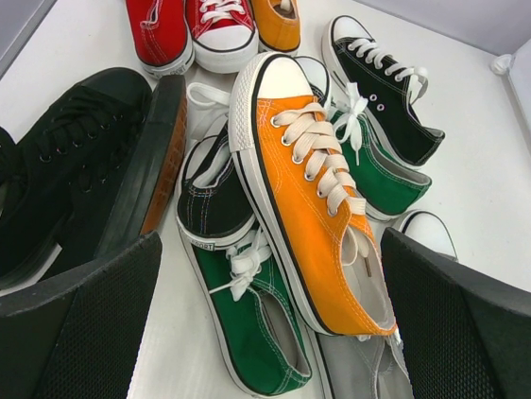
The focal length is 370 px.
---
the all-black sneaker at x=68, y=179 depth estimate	32 centimetres.
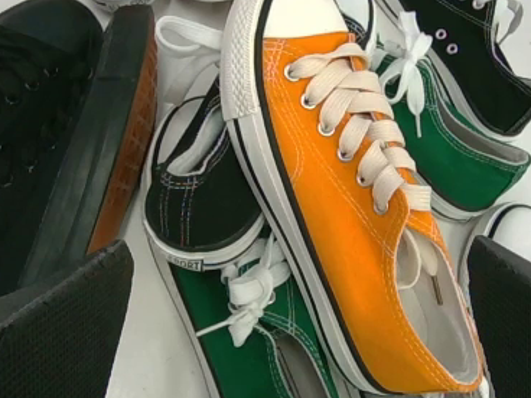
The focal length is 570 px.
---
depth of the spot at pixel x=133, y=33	34 centimetres.
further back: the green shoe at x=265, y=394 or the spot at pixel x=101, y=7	The spot at pixel x=101, y=7.
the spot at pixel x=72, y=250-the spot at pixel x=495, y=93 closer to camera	The spot at pixel x=72, y=250.
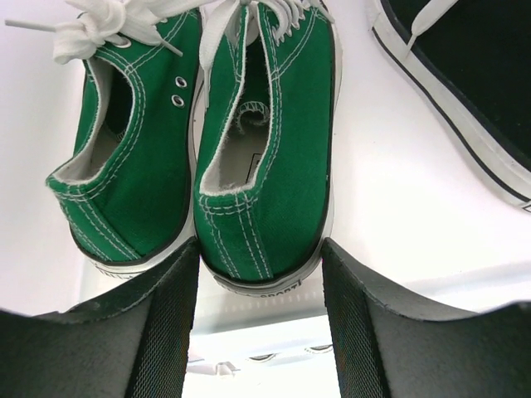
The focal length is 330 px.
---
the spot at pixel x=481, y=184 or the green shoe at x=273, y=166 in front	The green shoe at x=273, y=166.
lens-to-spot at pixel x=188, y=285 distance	12 centimetres.
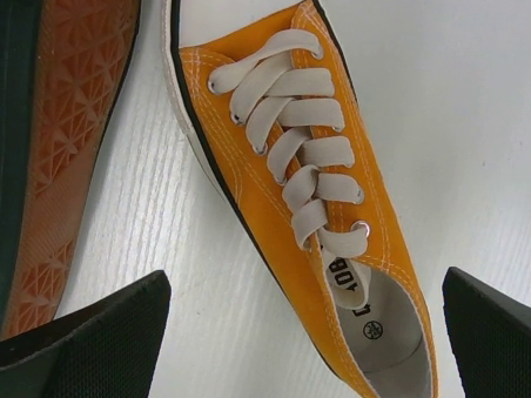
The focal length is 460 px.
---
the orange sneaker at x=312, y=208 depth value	20 centimetres.
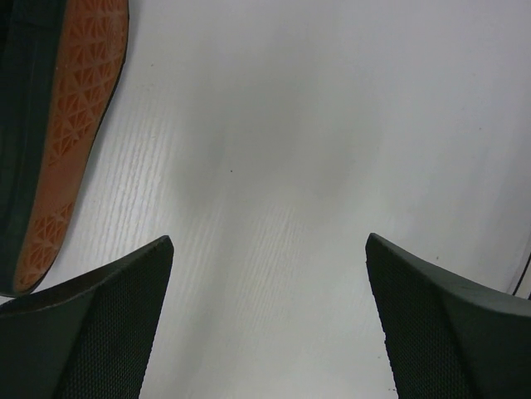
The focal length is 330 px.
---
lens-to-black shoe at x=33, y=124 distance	17 centimetres.
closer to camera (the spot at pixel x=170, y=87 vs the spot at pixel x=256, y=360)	The spot at pixel x=170, y=87.
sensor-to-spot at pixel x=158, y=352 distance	29 centimetres.
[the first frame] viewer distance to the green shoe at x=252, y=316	32 centimetres.
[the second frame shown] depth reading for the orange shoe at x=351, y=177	29 centimetres.
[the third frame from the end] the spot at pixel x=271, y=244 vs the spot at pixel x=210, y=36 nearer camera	The spot at pixel x=271, y=244.
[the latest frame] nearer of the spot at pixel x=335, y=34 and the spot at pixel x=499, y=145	The spot at pixel x=335, y=34.
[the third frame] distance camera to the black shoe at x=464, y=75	18 centimetres.
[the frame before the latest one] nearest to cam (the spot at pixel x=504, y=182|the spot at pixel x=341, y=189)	The spot at pixel x=341, y=189.
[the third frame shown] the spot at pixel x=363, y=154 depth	19 centimetres.
